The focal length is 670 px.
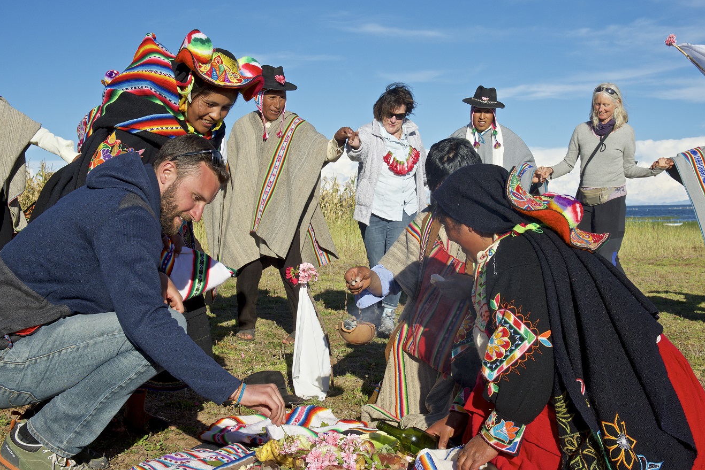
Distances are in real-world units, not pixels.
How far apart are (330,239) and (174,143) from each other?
3801 mm

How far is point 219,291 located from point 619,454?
23.0 feet

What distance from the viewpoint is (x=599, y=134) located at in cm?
716

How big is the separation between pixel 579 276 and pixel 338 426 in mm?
1660

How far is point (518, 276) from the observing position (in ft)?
8.34

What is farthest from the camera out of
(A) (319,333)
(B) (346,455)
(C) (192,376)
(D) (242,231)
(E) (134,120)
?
(D) (242,231)

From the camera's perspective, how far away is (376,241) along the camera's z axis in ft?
21.8

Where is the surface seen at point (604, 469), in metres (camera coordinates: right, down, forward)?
(0.98, 0.92, 2.59)

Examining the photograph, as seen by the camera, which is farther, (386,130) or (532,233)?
(386,130)

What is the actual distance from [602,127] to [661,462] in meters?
5.27

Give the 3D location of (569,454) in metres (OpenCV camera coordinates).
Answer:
(0.87, 0.88, 2.65)

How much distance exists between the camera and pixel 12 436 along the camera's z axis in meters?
2.91

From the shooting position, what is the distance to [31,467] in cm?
286

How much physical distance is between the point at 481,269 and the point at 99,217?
4.98 feet

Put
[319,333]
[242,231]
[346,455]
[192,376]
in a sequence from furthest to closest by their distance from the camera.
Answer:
[242,231] > [319,333] > [346,455] > [192,376]

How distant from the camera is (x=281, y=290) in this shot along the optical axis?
9081 millimetres

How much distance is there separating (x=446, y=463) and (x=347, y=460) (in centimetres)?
45

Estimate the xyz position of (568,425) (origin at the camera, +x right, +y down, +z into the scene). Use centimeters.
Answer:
(85, 75, 260)

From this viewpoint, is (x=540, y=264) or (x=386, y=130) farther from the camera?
(x=386, y=130)

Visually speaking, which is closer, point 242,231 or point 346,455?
point 346,455

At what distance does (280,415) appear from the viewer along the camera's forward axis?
246 centimetres

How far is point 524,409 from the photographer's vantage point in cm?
250

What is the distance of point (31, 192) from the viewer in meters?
12.2
